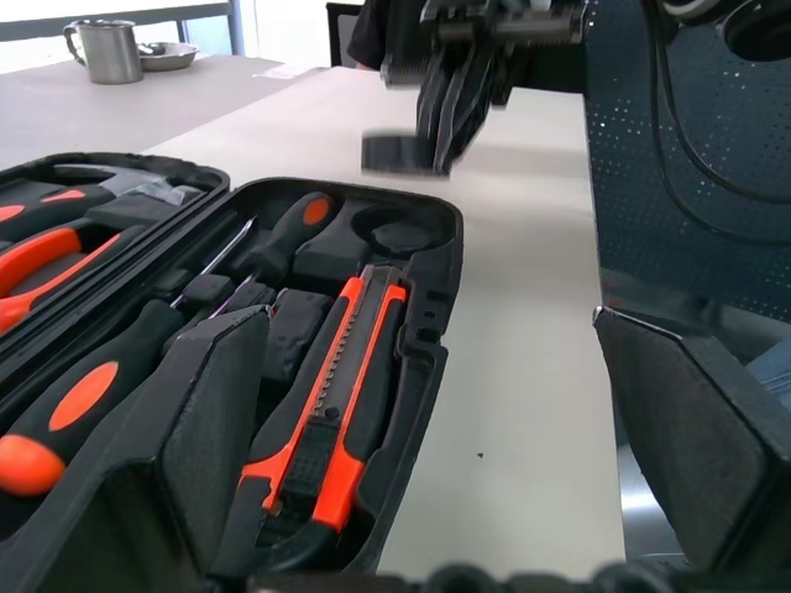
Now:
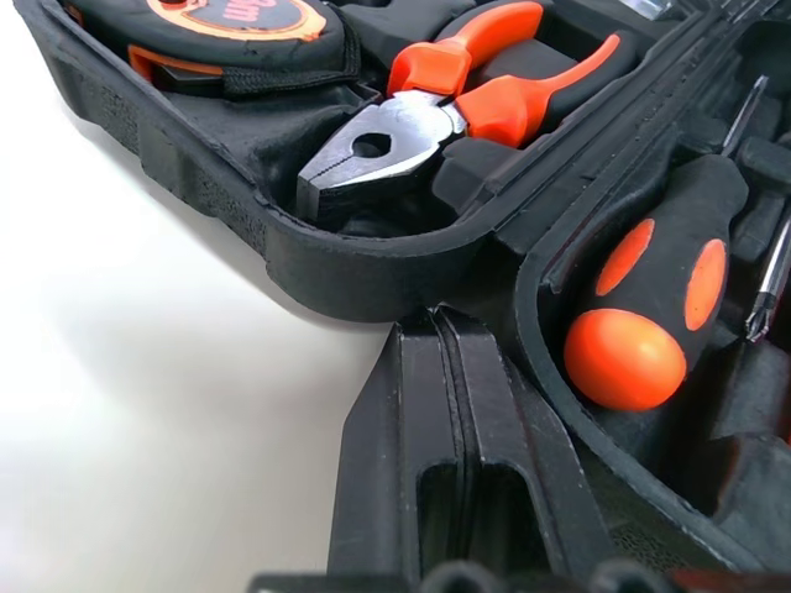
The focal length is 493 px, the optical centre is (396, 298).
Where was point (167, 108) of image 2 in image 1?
out of view
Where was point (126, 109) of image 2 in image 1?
out of view
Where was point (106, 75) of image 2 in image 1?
out of view
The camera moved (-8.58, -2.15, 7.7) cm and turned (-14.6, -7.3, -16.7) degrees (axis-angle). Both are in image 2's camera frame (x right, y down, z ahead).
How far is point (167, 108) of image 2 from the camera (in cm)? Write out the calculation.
Same point in image 1: out of view, so can't triangulate
Depth by eye ≈ 8.8 cm
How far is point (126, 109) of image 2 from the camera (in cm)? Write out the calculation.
Same point in image 1: out of view, so can't triangulate
Depth by eye ≈ 9.2 cm
